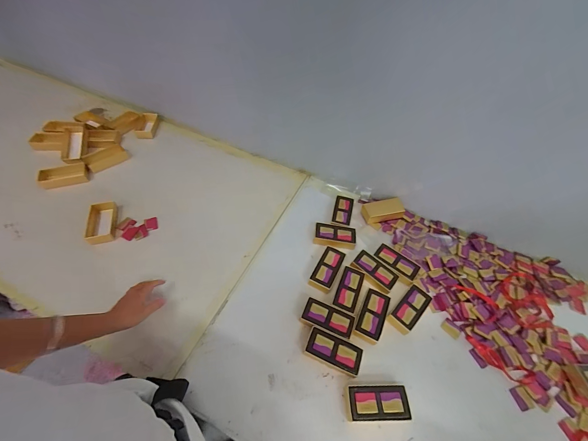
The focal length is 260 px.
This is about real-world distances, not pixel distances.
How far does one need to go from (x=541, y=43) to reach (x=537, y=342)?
0.63m

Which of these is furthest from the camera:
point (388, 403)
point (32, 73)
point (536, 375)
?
point (32, 73)

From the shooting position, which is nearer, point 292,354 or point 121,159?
point 292,354

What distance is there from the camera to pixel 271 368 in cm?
53.3

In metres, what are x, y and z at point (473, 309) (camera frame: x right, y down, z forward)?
(0.436, 0.215, 0.630)

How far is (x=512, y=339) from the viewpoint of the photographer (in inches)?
23.37

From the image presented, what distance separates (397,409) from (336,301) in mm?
223

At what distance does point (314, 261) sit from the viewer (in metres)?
0.68

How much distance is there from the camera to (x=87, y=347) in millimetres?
504

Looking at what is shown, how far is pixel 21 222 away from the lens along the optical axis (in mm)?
692

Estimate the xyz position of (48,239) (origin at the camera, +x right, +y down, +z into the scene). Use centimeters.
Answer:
(-63.2, 4.8, 66.9)

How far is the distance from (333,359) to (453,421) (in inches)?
10.14

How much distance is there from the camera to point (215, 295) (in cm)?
62.2

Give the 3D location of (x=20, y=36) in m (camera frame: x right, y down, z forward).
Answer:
(-1.099, -0.740, 1.043)

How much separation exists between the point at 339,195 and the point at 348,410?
55.0 cm

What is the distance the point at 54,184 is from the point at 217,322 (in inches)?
26.39

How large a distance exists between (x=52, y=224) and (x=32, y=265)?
0.13 meters

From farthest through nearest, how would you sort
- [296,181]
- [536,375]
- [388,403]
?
[296,181], [536,375], [388,403]

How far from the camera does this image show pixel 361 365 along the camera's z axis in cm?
54.1

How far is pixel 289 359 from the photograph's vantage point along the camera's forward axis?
54.5cm

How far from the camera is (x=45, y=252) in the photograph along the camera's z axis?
2.103 ft

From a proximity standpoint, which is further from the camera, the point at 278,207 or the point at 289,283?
the point at 278,207
